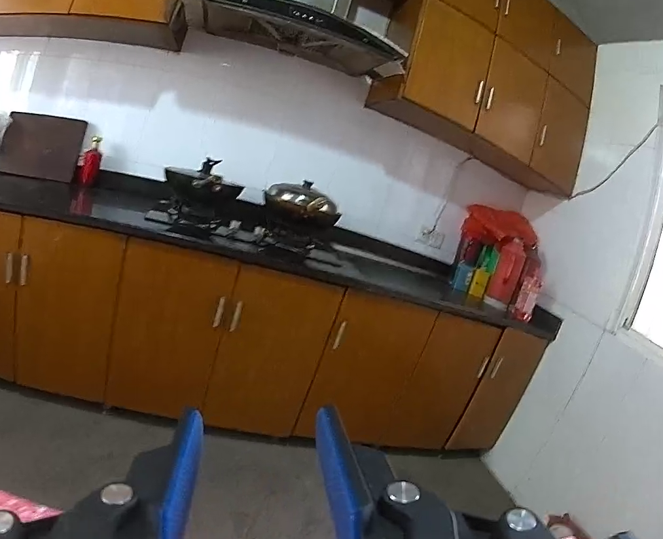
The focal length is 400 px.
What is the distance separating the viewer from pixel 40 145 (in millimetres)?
1379

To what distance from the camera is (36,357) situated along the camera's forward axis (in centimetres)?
115.3

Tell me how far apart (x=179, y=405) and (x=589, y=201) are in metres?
2.16

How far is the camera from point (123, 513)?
0.06m

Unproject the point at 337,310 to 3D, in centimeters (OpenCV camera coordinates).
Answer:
(2.2, 14.6, 143.7)

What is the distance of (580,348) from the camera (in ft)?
5.37

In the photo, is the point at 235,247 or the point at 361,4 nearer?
the point at 235,247

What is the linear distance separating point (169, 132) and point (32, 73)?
0.78 metres

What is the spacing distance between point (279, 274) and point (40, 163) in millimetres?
1198

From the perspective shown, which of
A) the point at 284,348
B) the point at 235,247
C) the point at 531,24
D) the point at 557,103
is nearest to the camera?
the point at 235,247

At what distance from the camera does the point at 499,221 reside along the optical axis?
201.3cm

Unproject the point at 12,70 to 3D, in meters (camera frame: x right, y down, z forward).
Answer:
(-1.435, -1.036, 1.292)

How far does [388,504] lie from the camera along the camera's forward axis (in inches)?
2.99

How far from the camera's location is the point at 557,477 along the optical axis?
58.55 inches

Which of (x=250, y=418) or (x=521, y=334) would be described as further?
(x=521, y=334)

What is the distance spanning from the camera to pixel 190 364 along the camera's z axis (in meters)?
1.34

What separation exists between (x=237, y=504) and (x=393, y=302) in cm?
91.1

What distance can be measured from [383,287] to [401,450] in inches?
35.39

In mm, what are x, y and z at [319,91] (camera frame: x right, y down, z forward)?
(-27, -838, 1764)

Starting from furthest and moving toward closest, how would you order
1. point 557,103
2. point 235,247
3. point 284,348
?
point 557,103 > point 284,348 > point 235,247

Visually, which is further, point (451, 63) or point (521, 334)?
point (521, 334)

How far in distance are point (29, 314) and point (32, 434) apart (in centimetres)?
43.7

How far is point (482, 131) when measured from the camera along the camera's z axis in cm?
163.7
